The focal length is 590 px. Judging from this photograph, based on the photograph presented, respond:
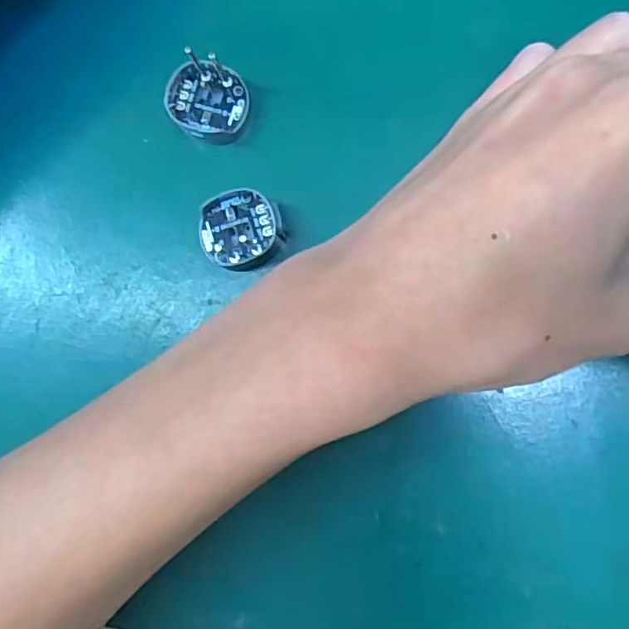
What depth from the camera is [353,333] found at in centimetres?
14.1

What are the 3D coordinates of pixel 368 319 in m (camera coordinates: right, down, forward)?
(0.013, 0.001, 0.142)

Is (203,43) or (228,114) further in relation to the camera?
(203,43)

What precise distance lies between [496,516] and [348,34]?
0.17 meters

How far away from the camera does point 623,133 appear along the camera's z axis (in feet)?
0.42

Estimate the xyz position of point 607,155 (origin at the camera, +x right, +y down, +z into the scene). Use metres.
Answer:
(0.065, -0.036, 0.128)

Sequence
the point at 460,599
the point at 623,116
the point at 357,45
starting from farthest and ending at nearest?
1. the point at 357,45
2. the point at 460,599
3. the point at 623,116

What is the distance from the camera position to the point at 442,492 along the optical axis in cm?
19.3

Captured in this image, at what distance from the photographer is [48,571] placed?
0.15 metres

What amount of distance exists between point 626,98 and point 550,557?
0.451ft

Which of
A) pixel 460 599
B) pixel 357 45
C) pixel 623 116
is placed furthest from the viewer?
pixel 357 45

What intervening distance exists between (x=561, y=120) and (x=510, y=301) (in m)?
0.04

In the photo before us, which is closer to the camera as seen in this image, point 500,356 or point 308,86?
point 500,356

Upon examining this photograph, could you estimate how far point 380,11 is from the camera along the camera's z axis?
0.21 metres

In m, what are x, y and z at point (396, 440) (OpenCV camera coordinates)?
(0.026, 0.040, 0.192)

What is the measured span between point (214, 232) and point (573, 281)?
0.11m

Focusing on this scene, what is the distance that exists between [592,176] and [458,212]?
1.19 inches

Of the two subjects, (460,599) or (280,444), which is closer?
(280,444)

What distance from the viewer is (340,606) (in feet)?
0.64

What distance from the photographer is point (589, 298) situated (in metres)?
0.14

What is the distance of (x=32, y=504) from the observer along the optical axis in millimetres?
156

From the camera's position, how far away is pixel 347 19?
0.21m

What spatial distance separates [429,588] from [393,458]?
0.137ft
